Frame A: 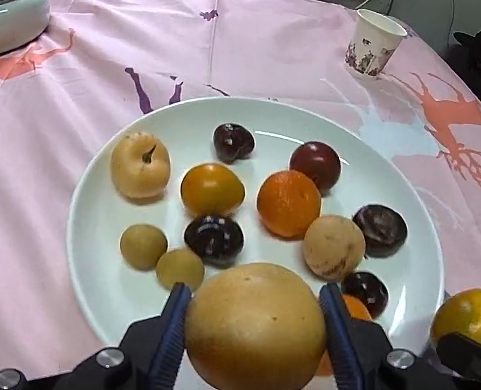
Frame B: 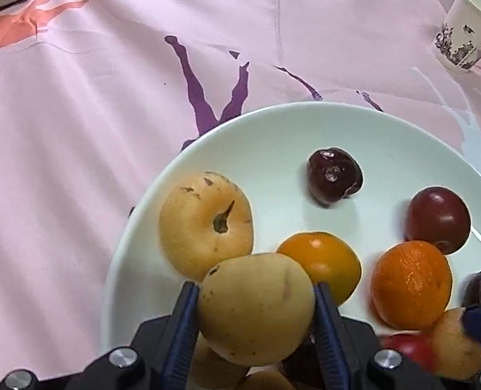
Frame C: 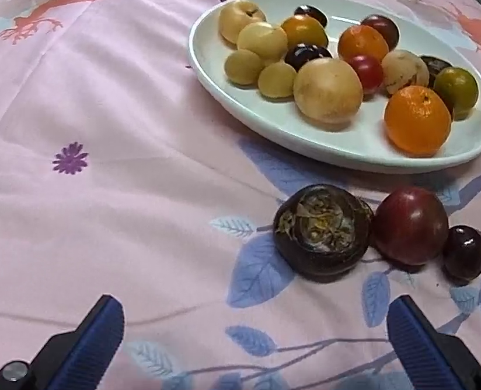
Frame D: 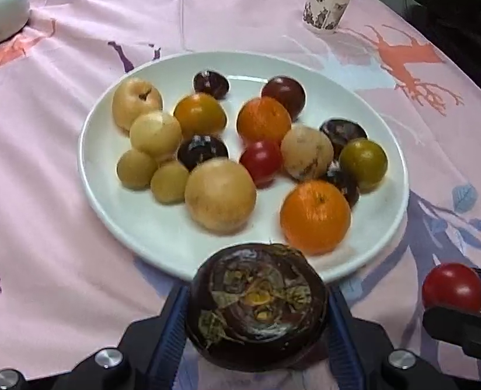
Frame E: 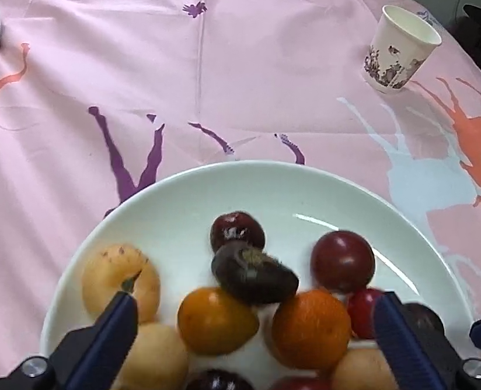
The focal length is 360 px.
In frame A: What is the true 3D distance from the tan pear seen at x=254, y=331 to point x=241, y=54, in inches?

15.8

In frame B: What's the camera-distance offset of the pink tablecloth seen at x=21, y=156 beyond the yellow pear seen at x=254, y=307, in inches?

3.4

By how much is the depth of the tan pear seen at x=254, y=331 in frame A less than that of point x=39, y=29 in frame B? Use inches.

6.1

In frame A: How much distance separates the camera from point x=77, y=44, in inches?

15.3

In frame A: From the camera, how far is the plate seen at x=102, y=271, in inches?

7.8

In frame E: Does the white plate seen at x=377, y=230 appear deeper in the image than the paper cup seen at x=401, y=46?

no

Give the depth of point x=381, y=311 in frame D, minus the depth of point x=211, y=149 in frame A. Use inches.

-2.9

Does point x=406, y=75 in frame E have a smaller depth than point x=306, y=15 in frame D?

yes

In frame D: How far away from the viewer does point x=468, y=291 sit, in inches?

5.2

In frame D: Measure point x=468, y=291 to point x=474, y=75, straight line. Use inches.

44.2

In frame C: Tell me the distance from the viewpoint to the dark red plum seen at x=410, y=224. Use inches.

6.0

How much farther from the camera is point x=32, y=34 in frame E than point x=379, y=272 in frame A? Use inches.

3.4

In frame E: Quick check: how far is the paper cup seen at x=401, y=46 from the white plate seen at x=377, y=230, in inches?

8.0

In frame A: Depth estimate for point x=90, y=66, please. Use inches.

14.3

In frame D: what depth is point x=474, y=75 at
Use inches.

36.9

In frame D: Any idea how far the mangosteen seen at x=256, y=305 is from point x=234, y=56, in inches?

11.8

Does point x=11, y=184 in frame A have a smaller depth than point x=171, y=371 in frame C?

no

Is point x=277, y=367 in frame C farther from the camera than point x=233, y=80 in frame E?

no

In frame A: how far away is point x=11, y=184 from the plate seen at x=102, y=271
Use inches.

4.8

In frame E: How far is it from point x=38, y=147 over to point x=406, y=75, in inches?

14.2

